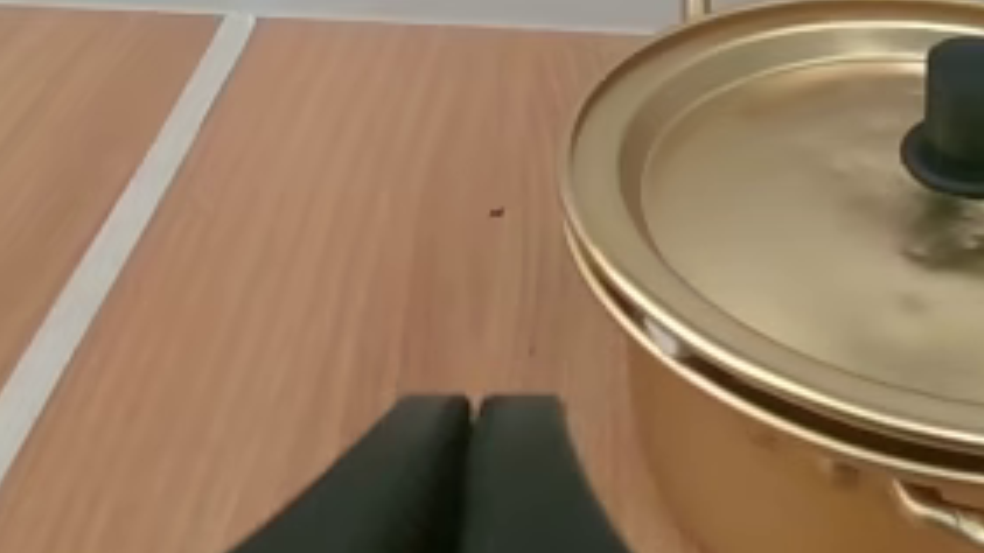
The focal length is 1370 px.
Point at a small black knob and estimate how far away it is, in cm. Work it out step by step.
Location: (968, 152)
Edges: (968, 197), (974, 40)
Size in pixels = sqrt((974 - 968)^2 + (197 - 40)^2) = 157 px
Actual size ≈ 3.1 cm
Distance from the camera = focal length * actual size / size in pixels = 1370 * 3.1 / 157 = 27.1 cm
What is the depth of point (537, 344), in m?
0.349
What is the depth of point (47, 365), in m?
0.336
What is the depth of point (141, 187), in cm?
40.3
